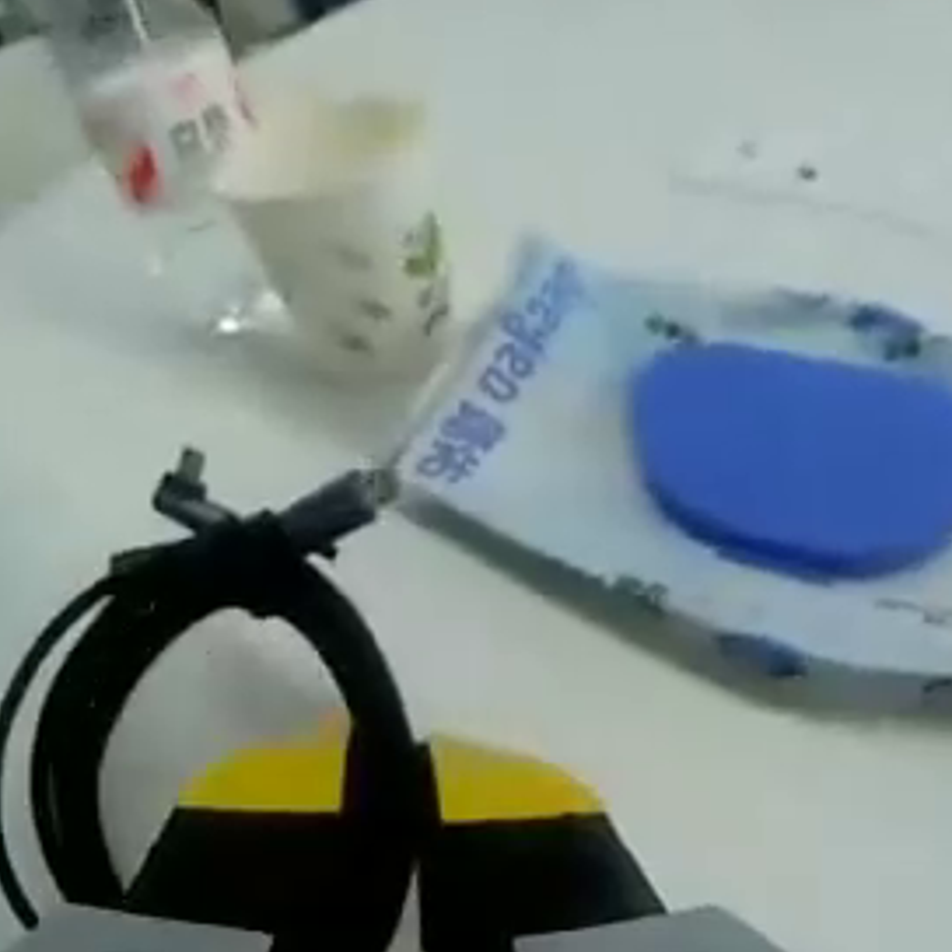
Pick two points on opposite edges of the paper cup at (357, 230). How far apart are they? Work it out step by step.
Real span ≈ 5.5 cm
Edges: (257, 253), (435, 214)
Span in pixels = √((435 − 257)² + (253 − 214)²) = 182 px
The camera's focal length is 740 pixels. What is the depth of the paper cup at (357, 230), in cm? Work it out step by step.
Distance = focal length × real span ÷ span in pixels = 740 × 5.5 ÷ 182 = 22.4 cm
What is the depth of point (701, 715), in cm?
14.5
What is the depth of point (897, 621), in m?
0.129
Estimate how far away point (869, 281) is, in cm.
22.5
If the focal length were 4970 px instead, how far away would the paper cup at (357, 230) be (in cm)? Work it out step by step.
Distance = focal length × real span ÷ span in pixels = 4970 × 5.5 ÷ 182 = 150.2 cm
